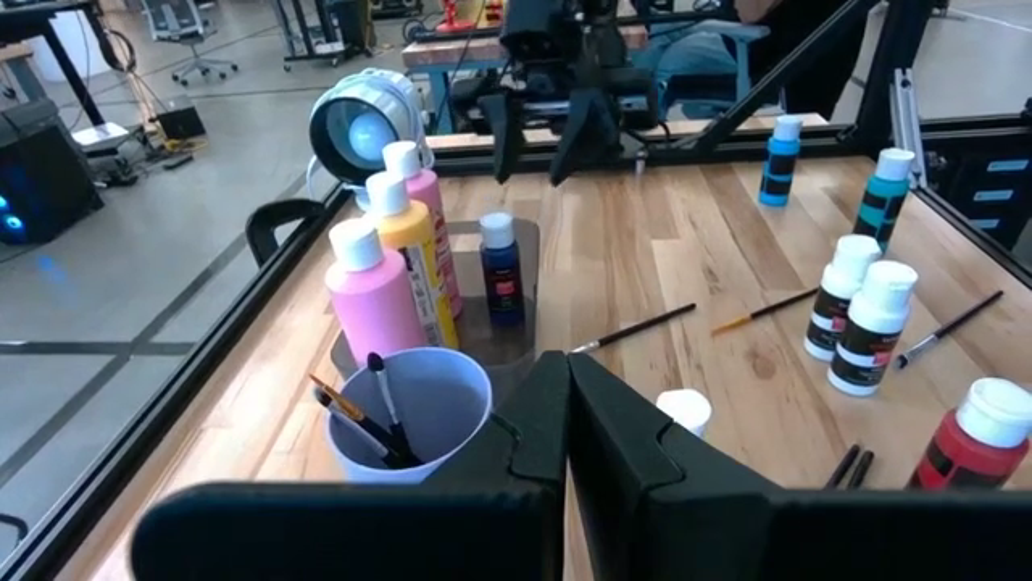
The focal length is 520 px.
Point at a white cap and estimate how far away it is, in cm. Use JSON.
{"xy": [352, 234], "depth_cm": 30.9}
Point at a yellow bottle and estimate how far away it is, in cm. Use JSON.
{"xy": [399, 215], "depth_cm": 37.2}
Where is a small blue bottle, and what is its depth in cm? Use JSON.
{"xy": [500, 250], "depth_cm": 44.4}
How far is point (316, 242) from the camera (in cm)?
65.7
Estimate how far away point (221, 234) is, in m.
2.673
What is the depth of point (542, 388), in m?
0.086
